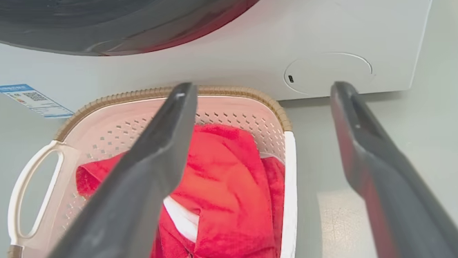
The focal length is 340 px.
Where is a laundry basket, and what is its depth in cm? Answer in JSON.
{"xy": [98, 134], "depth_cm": 43.6}
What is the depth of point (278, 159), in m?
0.402
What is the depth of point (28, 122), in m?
0.637
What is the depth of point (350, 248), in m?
0.411
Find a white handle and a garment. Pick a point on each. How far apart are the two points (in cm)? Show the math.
White handle: at (55, 148), depth ≈ 40.0 cm
Garment: at (217, 239), depth ≈ 33.6 cm
Difference across the image ≈ 21.7 cm
Depth difference = 40.0 - 33.6 = 6.4 cm
Total distance = √(difference across the image² + depth difference²) = √(21.7² + 6.4²) = 22.6 cm
